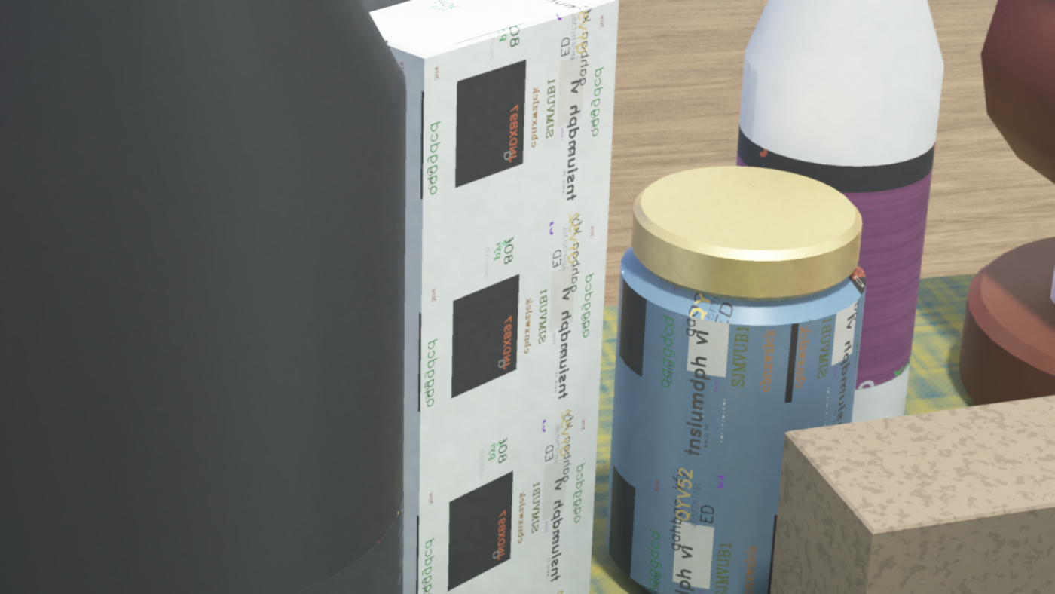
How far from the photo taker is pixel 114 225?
0.341 m

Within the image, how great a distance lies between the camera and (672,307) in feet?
2.035

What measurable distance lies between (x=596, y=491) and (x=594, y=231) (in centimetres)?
14.6

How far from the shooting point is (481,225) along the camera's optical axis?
56.5 cm

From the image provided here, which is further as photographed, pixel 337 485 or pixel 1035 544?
pixel 1035 544

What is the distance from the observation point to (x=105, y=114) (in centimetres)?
33.9

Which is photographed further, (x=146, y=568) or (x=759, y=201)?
(x=759, y=201)

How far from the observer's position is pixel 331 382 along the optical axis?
370mm

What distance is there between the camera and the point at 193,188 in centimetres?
34.1

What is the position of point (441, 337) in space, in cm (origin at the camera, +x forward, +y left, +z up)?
(56.8, 2.1, -1.0)

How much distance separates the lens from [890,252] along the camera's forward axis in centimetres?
68.7

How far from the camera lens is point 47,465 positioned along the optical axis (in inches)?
14.19

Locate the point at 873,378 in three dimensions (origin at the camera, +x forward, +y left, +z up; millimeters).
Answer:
(705, -108, -25)

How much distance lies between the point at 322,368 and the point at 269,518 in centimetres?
2.7

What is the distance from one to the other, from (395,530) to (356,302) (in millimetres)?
54

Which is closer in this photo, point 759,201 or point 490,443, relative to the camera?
point 490,443

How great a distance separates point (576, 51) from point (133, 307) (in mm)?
243
